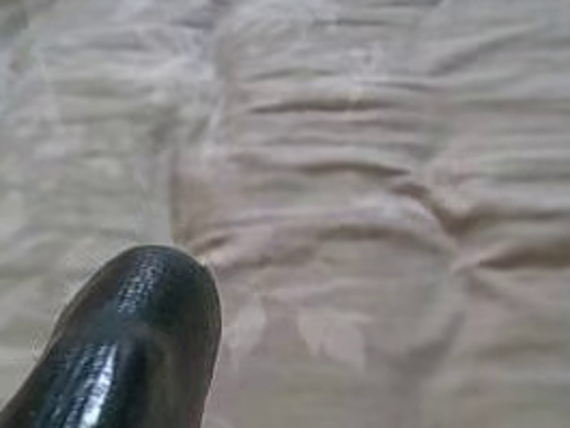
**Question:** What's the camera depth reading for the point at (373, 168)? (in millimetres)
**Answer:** About 366 mm

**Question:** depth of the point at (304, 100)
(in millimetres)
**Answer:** About 405 mm

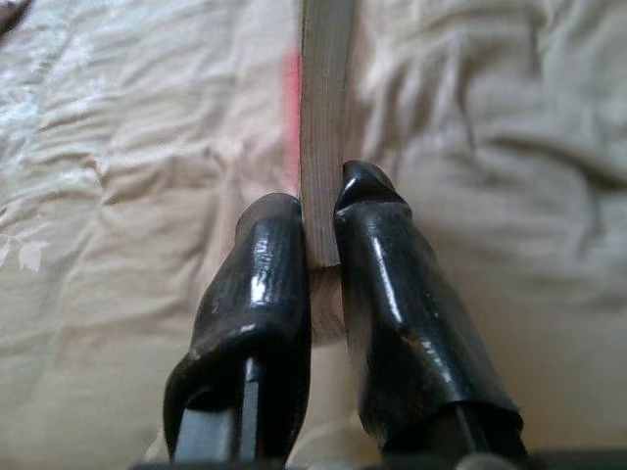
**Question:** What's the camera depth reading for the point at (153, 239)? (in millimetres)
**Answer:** About 249 mm

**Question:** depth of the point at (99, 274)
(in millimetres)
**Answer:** About 250 mm

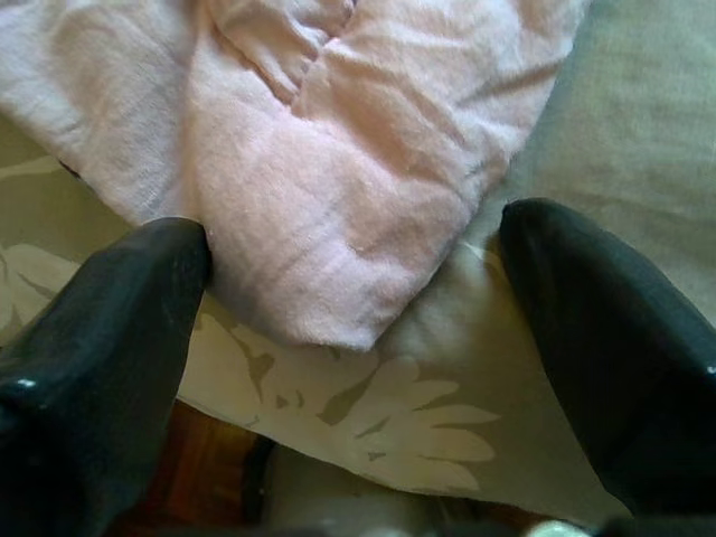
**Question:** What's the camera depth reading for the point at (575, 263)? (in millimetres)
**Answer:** About 73 mm

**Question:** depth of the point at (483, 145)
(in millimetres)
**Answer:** About 85 mm

